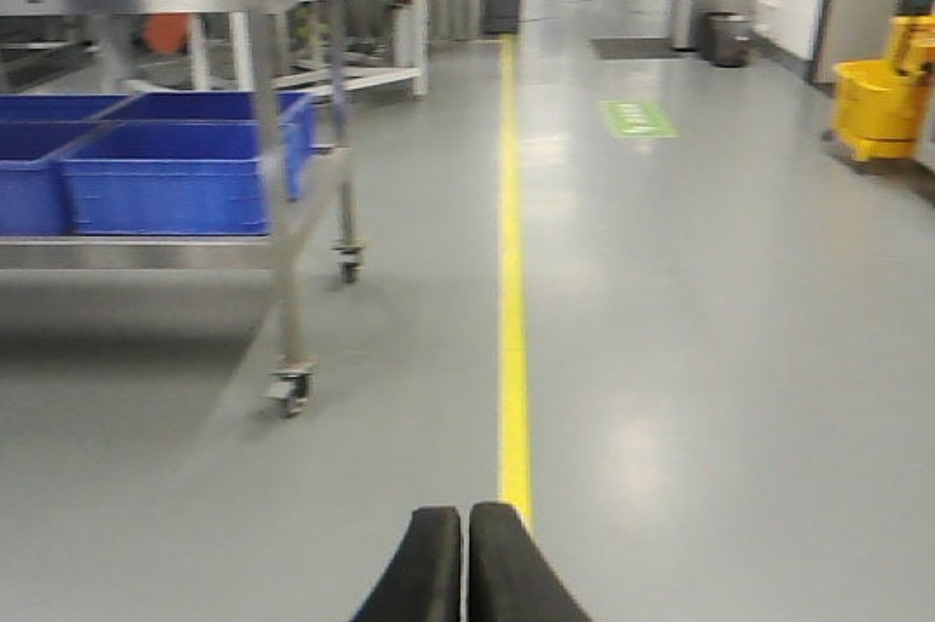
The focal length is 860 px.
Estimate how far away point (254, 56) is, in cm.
157.6
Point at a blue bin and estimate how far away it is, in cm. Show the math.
Location: (172, 179)
Edge pixels: (66, 178), (261, 178)
Size in the image = 261 - 66 = 195 px
Physical size ≈ 41.3 cm
Depth = focal length · physical size / size in the image = 860 · 41.3 / 195 = 182.1 cm
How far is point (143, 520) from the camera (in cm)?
160.0
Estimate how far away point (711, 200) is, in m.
3.127
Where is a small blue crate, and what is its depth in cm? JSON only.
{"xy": [2, 106], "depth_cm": 233.5}
